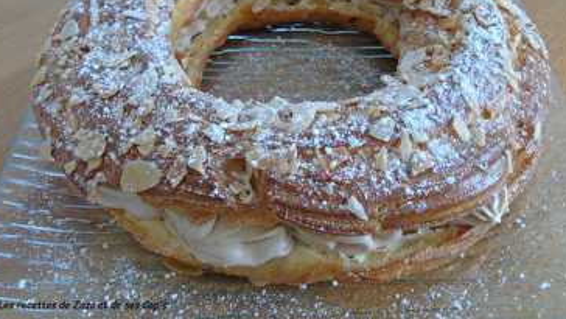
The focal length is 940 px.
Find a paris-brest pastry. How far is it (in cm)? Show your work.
Position in the image: (294, 150)
Opposite edges: (38, 80), (541, 112)
Size in the image = sqrt((541 - 38)^2 + (112 - 80)^2) = 504 px
Physical size ≈ 24.5 cm
Depth = focal length * physical size / size in the image = 940 * 24.5 / 504 = 45.7 cm
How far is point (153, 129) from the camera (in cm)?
44.4
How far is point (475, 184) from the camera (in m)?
0.439
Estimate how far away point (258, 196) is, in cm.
43.2
